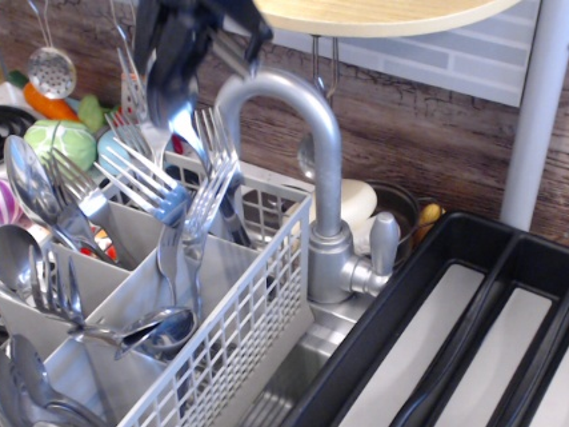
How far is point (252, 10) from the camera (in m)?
0.40
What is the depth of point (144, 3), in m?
0.41
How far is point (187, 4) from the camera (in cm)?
40.9
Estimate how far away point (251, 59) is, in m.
0.41
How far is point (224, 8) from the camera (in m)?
0.39
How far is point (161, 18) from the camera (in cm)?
42.2
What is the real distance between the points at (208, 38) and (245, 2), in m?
0.03
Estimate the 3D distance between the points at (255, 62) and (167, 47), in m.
0.05
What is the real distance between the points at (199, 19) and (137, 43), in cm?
4.7
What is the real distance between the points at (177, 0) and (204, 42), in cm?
2.4
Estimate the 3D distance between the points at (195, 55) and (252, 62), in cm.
5.0
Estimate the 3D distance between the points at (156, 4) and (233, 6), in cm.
4.3
